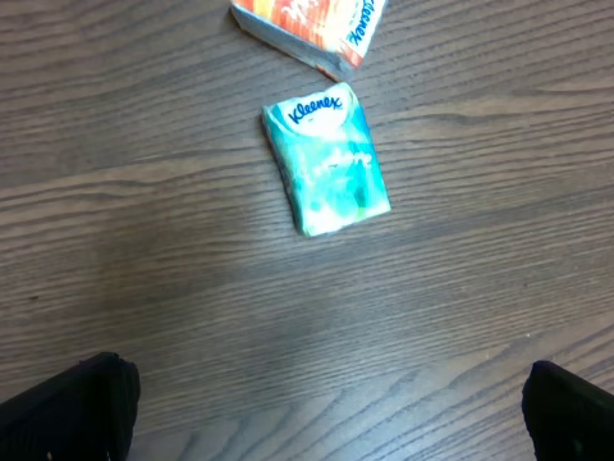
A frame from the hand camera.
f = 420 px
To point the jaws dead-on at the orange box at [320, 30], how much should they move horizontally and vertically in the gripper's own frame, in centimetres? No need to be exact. left: 0, up: 7
